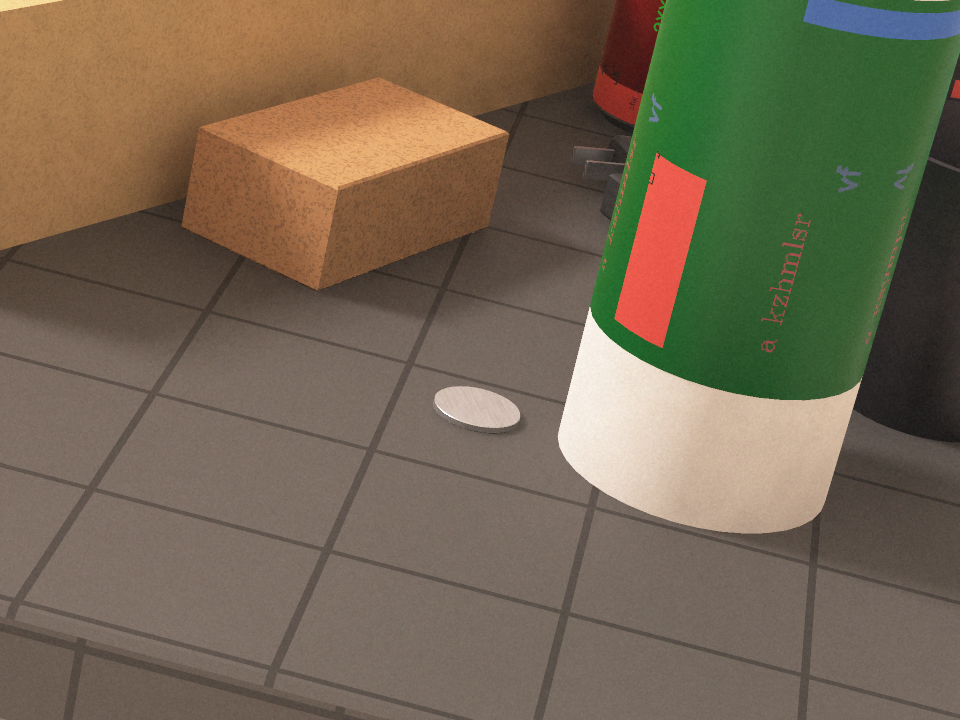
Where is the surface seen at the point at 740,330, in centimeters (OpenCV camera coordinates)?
(6.7, -0.8, 69.5)

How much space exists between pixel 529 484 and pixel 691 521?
0.044 m

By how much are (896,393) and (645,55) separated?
22.9 centimetres

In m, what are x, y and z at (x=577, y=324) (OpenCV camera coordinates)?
(0.030, -0.011, 0.825)

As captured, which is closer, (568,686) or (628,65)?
(568,686)

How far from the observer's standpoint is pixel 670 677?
0.643 m

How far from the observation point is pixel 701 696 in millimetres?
638

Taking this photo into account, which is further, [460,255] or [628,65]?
[628,65]

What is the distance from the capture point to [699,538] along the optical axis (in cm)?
71.2

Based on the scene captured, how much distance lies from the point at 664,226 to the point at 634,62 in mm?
300

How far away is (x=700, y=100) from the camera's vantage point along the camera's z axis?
0.681 metres

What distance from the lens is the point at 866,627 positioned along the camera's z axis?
687 millimetres

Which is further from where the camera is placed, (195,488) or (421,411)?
(421,411)

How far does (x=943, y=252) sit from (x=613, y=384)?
0.385 feet

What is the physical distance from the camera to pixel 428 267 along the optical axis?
0.841 meters

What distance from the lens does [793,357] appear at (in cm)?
69.9

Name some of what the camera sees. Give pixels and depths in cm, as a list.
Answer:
- box [343,181]: 79.7 cm

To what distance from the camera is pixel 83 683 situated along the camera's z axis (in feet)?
2.008
